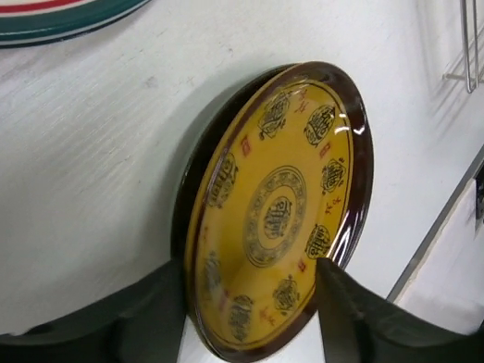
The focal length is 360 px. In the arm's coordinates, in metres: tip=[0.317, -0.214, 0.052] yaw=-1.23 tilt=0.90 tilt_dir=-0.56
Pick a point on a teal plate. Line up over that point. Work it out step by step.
Teal plate: pixel (30, 21)
Going straight down, the gripper lands at: (221, 249)
Error right in the picture ≈ -0.060 m
Error up in the picture ≈ 0.084 m
Picture right, in the arm's axes = (cos(yaw), sin(yaw)) = (cos(-1.23), sin(-1.23)) = (0.334, -0.942)
Picture up, in the arm's axes = (-sin(yaw), cos(yaw)) = (0.942, 0.334)
Move = error right × picture right + error up × picture up = -0.060 × (0.334, -0.942) + 0.084 × (0.942, 0.334) = (0.059, 0.085) m
New position = tip + move = (0.317, -0.214) + (0.059, 0.085) = (0.376, -0.129) m
Length of the move = √(0.059² + 0.085²) = 0.103 m
Lined up before the move (within 0.02 m)? 0.103 ≥ 0.02, so no
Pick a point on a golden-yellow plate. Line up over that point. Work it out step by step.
Golden-yellow plate: pixel (283, 194)
Going straight down, the gripper lands at: (221, 249)
Error right in the picture ≈ 0.046 m
Error up in the picture ≈ 0.015 m
Picture right, in the arm's axes = (cos(yaw), sin(yaw)) = (cos(-1.23), sin(-1.23)) = (0.334, -0.942)
Picture up, in the arm's axes = (-sin(yaw), cos(yaw)) = (0.942, 0.334)
Move = error right × picture right + error up × picture up = 0.046 × (0.334, -0.942) + 0.015 × (0.942, 0.334) = (0.029, -0.038) m
New position = tip + move = (0.317, -0.214) + (0.029, -0.038) = (0.346, -0.252) m
Length of the move = √(0.029² + (-0.038)²) = 0.048 m
Lined up before the move (within 0.02 m)? 0.048 ≥ 0.02, so no
